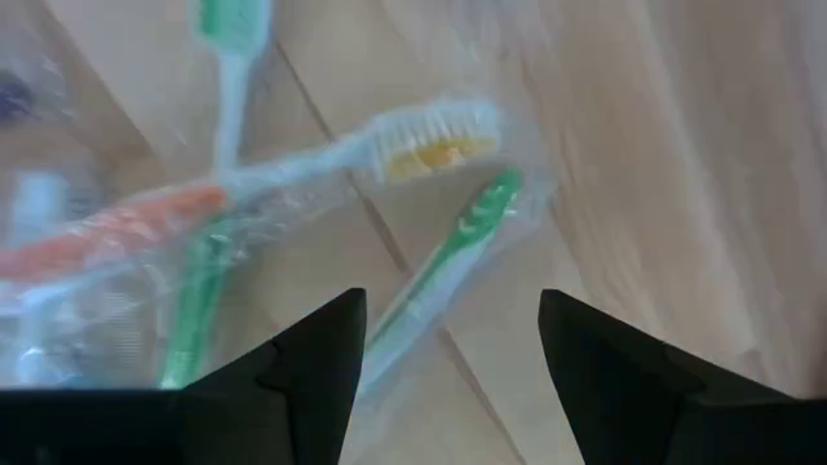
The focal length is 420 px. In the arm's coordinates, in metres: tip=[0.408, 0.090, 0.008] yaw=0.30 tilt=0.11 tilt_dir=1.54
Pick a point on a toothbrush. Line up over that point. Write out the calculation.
Toothbrush: at (420, 302)
Spot straight below the gripper: (445, 280)
Gap right in the picture ≈ -0.008 m
Gap up in the picture ≈ -0.008 m
Picture right, in the arm's axes = (cos(yaw), sin(yaw)) = (cos(0.30), sin(0.30)) = (0.955, 0.296)
Picture up, in the arm's axes = (-sin(yaw), cos(yaw)) = (-0.296, 0.955)
Move = gap right × picture right + gap up × picture up = -0.008 × (0.955, 0.296) + (-0.008) × (-0.296, 0.955) = (-0.005, -0.010) m
Target = tip + move = (0.408, 0.090) + (-0.005, -0.010) = (0.403, 0.080) m
Distance to move = √((-0.005)² + (-0.010)²) = 0.011 m
Lined up already (within 0.02 m)? 0.011 < 0.02, so yes
